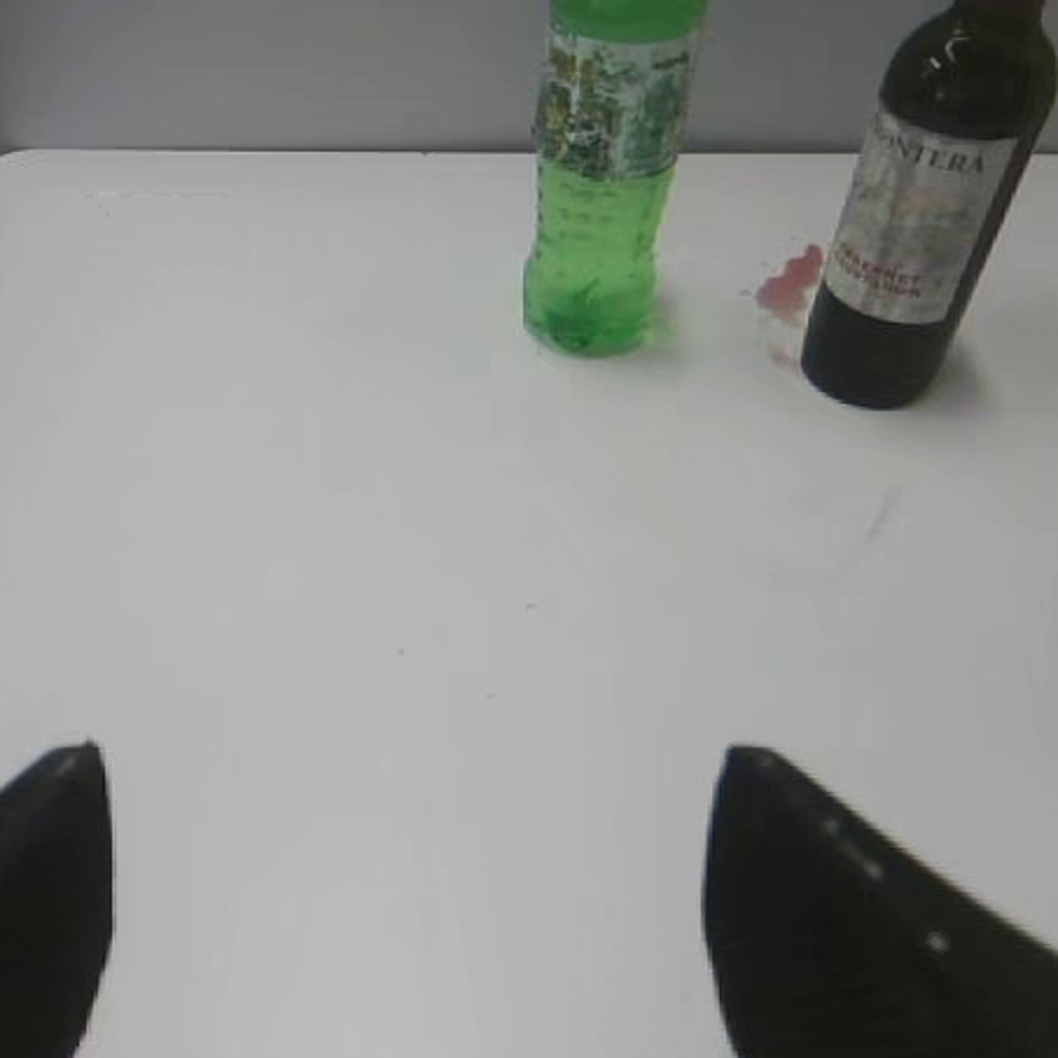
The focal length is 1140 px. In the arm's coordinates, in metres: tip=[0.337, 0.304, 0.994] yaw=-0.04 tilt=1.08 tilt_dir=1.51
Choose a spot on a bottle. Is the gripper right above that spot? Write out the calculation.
Bottle: at (921, 213)
Spot straight below the gripper: below the picture
Error right in the picture ≈ 0.198 m
Error up in the picture ≈ 0.315 m
Picture right, in the arm's axes = (cos(yaw), sin(yaw)) = (cos(-0.04), sin(-0.04)) = (0.999, -0.040)
Picture up, in the arm's axes = (-sin(yaw), cos(yaw)) = (0.040, 0.999)
Move = error right × picture right + error up × picture up = 0.198 × (0.999, -0.040) + 0.315 × (0.040, 0.999) = (0.210, 0.307) m
Target = tip + move = (0.337, 0.304) + (0.210, 0.307) = (0.547, 0.611) m
Distance to move = √(0.210² + 0.307²) = 0.372 m
Lined up (within 0.02 m)? 0.372 ≥ 0.02, so no
